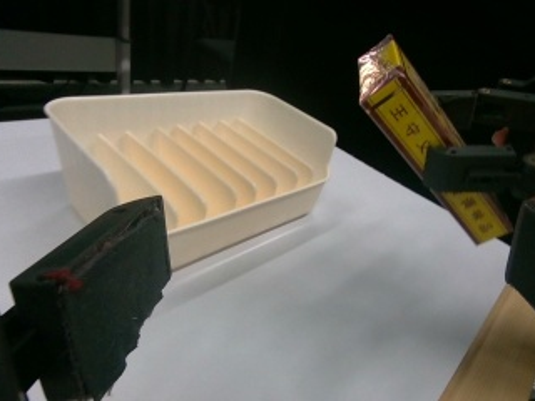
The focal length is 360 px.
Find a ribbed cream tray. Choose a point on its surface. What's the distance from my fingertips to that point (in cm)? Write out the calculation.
Where the fingertips would meet: at (335, 225), depth ≈ 11.4 cm
Ribbed cream tray: at (221, 149), depth ≈ 36.1 cm
Ahead = object depth - fingertip depth = 36.1 - 11.4 = 24.7 cm
Right of the fingertips ≈ -9.2 cm
Down from the fingertips ≈ -5.9 cm
Distance = √(ahead² + right² + down²) = √(24.7² + (-9.2)² + (-5.9)²) = 27.0 cm
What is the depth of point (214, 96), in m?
0.39
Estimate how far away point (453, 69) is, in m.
1.05
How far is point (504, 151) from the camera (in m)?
0.17
